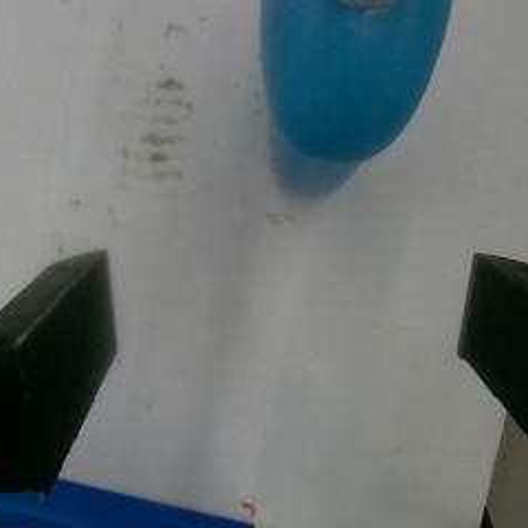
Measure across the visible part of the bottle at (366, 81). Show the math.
Real size ~ 4.7 cm
Edges: (267, 81), (427, 81)
Apparent size = 427 - 267 = 160 px
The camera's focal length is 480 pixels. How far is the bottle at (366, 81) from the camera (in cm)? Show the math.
Distance from the camera = focal length * real size / apparent size = 480 * 4.7 / 160 = 14.1 cm
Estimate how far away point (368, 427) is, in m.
0.30
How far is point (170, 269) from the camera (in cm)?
30.1
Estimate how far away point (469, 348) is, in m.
0.10
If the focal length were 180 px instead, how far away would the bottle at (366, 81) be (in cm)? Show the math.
Distance from the camera = focal length * real size / apparent size = 180 * 4.7 / 160 = 5.3 cm
